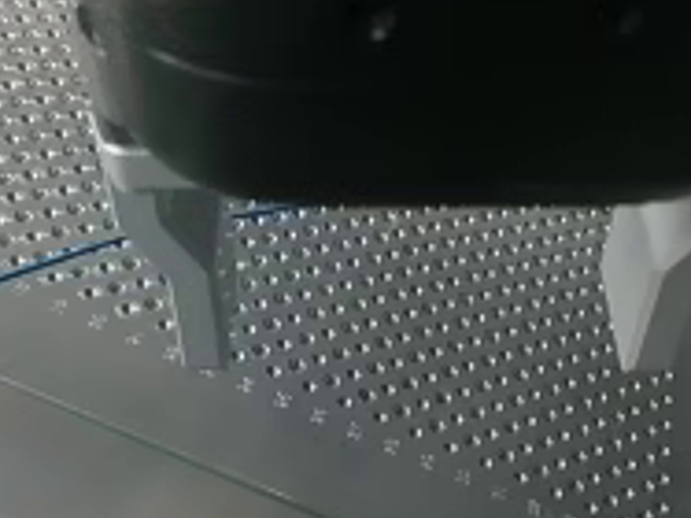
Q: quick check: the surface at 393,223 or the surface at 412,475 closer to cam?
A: the surface at 412,475
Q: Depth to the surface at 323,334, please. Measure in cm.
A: 59.7 cm
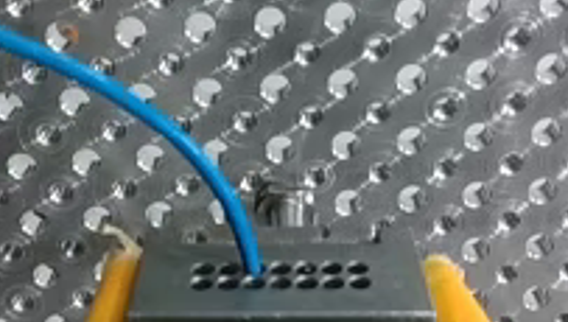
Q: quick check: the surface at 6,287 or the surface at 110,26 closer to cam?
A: the surface at 110,26
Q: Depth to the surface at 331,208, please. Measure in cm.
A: 26.4 cm
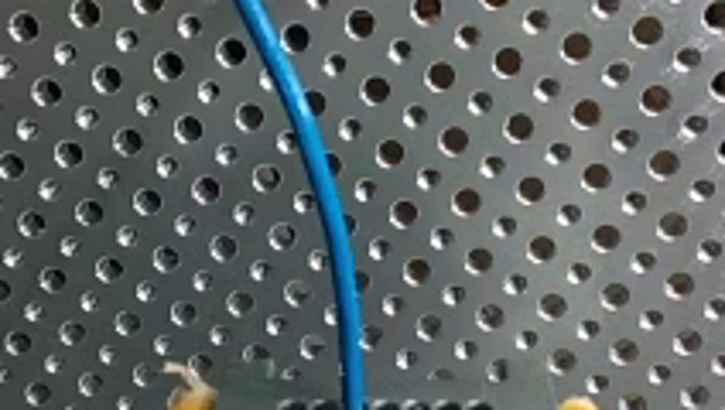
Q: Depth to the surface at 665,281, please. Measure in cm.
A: 32.2 cm
